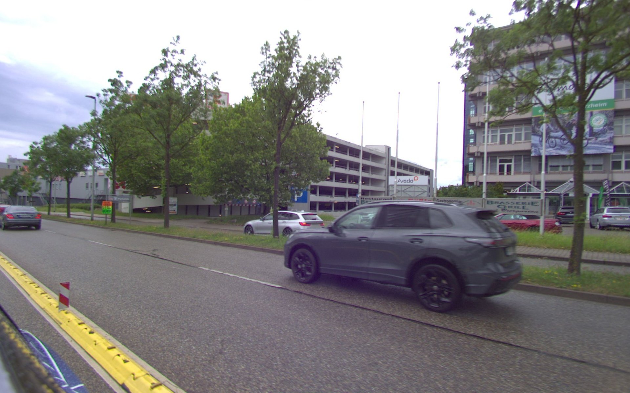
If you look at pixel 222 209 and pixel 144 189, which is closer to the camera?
pixel 144 189

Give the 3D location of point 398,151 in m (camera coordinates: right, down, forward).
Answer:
(4.95, -2.42, 18.39)

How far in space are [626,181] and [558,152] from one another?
25.0 ft

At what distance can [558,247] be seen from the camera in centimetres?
394

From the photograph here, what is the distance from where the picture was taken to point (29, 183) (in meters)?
44.2

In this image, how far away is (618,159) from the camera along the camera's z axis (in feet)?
131

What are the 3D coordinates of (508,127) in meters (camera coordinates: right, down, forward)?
(28.28, -9.44, 46.63)

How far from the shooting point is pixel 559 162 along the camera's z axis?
43.1m

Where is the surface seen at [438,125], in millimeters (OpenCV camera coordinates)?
(6595, -3514, 16831)

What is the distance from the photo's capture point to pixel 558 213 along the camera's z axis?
13.8 ft

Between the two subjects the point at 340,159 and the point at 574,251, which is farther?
the point at 340,159

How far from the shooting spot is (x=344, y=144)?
67652mm

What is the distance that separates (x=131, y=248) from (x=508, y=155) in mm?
49596

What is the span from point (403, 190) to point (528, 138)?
18.6 meters

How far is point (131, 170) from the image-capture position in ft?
114

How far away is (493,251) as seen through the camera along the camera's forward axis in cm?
432

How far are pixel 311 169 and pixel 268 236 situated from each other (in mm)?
18209

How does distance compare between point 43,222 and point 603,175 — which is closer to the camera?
point 43,222

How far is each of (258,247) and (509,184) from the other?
45.7 m

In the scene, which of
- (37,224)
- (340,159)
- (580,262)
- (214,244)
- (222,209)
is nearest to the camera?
(580,262)

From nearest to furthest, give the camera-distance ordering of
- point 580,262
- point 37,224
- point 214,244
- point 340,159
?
point 580,262
point 214,244
point 37,224
point 340,159

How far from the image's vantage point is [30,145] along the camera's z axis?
30.0 m

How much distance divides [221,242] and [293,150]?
14881 mm
